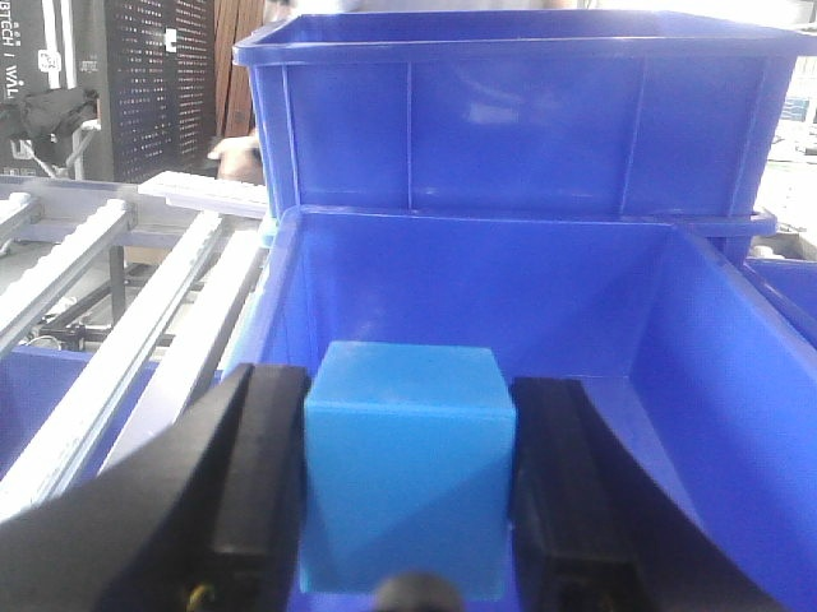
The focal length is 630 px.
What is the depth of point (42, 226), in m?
1.00
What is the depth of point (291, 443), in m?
0.10
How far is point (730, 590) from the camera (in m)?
0.07
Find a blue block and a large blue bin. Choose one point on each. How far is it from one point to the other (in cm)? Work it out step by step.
Blue block: at (410, 464), depth ≈ 10.7 cm
Large blue bin: at (715, 383), depth ≈ 46.8 cm
Gap across the image ≈ 24.0 cm
Depth gap = 46.8 − 10.7 = 36.1 cm
Straight-line distance = √(gap across the image² + depth gap²) = √(24.0² + 36.1²) = 43.3 cm
